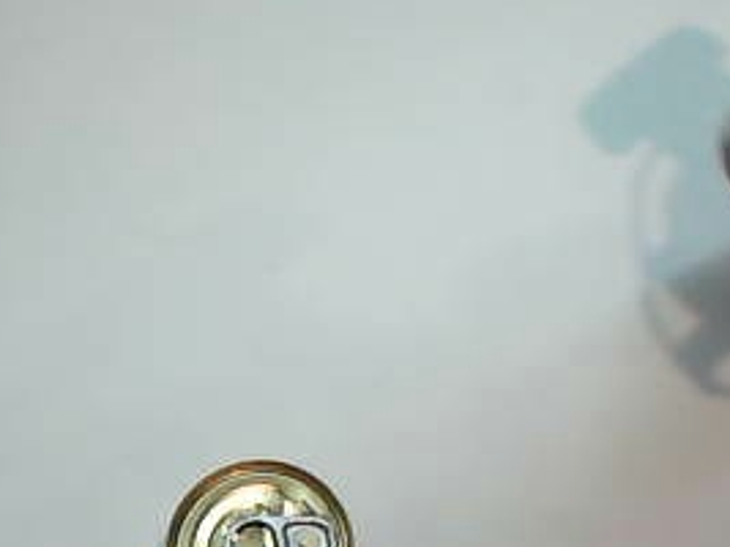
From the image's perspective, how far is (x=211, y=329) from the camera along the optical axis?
0.438 meters

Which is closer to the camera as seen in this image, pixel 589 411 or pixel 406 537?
pixel 406 537

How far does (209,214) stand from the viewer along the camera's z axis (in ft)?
1.522

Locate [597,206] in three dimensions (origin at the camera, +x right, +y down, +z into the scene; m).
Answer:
(0.091, -0.026, 0.485)

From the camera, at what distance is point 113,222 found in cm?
45.7

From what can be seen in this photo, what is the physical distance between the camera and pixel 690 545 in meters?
0.414

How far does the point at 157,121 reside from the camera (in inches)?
19.08

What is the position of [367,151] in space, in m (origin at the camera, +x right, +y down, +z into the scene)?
(0.001, -0.048, 0.488)

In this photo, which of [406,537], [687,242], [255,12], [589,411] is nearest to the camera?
[406,537]

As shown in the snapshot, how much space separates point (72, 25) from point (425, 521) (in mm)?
249

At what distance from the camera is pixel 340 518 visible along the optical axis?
330 millimetres

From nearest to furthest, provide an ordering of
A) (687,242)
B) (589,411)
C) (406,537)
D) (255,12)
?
(406,537) < (589,411) < (687,242) < (255,12)

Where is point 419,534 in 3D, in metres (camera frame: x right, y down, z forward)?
(0.018, 0.085, 0.406)

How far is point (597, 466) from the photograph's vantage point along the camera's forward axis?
42.5cm

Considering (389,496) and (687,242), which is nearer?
(389,496)

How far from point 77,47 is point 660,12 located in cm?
25.2

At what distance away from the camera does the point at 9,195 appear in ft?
1.508

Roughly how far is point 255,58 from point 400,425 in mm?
172

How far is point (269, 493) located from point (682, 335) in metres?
0.192

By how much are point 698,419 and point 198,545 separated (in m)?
0.199

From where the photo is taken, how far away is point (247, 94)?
497 mm

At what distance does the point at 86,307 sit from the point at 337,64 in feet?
0.491

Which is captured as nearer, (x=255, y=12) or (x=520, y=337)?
(x=520, y=337)
